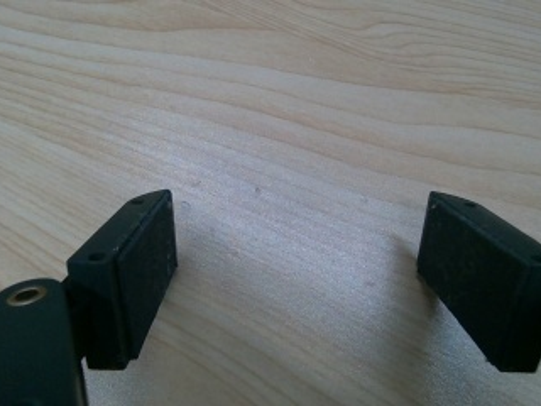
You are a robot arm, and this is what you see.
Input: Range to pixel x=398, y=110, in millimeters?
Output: Somewhere near 131 mm.
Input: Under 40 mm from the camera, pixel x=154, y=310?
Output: No
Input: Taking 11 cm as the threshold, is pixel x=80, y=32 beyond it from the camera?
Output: Yes
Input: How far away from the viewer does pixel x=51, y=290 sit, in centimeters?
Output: Somewhere near 6.0 cm.
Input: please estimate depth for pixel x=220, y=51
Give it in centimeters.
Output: The depth is 14.5 cm.
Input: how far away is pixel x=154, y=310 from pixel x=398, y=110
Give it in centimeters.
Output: It comes to 10.4 cm.
